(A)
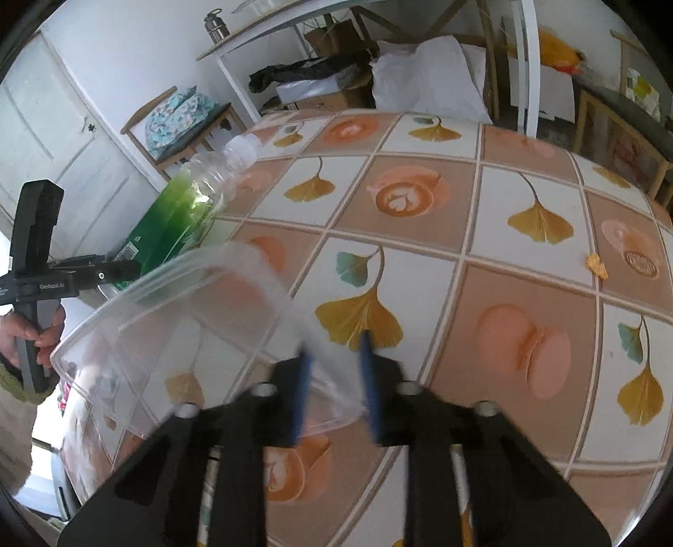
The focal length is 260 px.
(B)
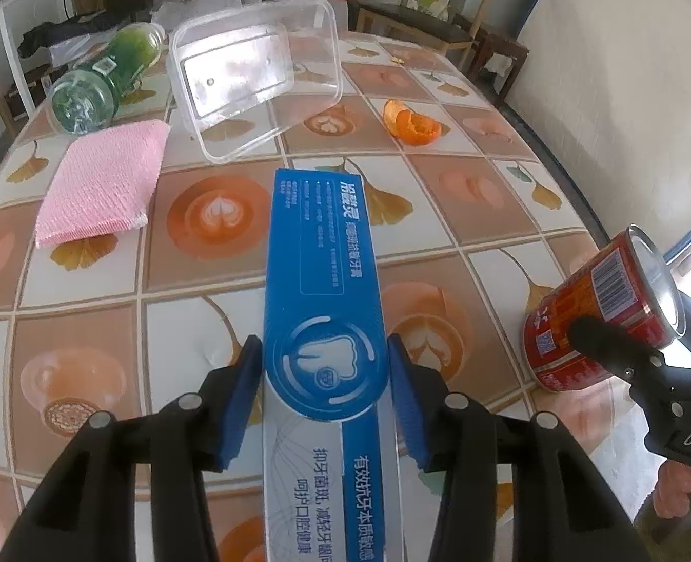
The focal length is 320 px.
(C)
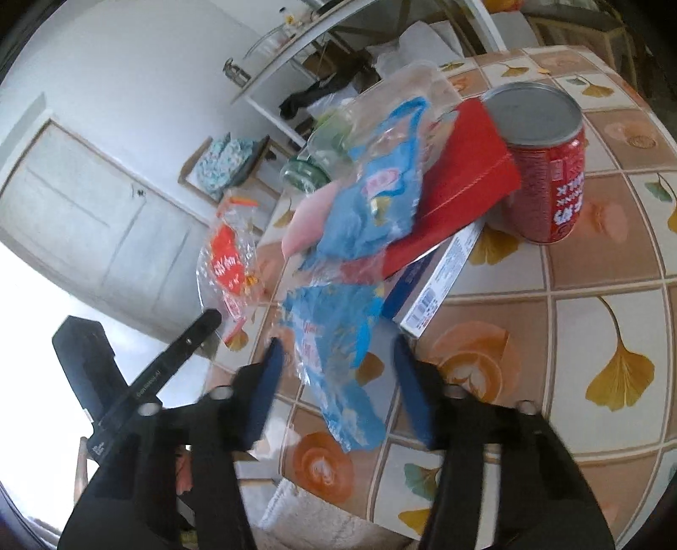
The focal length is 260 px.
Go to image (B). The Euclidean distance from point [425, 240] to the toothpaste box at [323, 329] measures one hundred ten millimetres.
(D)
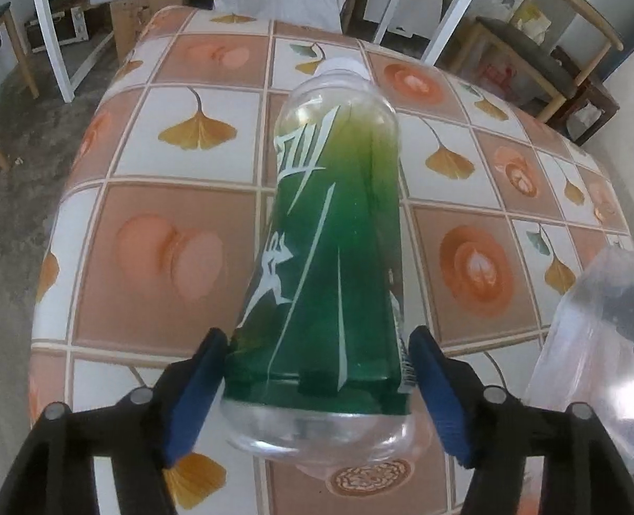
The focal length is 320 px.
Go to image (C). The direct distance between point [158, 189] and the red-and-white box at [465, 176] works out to one thousand eight hundred sixty-six millimetres.
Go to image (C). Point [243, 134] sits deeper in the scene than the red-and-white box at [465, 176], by one thousand four hundred forty-six millimetres.
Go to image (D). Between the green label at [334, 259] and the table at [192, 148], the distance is one hundred thirty-five millimetres.
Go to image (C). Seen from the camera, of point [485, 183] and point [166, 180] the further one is point [166, 180].
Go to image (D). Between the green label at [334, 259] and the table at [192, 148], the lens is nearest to the green label.
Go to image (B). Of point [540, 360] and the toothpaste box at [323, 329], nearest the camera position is the toothpaste box at [323, 329].
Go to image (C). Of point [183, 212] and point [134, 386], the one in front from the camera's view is point [134, 386].
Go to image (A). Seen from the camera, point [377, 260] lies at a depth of one hundred sixty-two millimetres.
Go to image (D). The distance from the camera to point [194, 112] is two hundred one millimetres.
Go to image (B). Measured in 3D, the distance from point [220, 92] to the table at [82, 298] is one hundred eighty-eight millimetres.
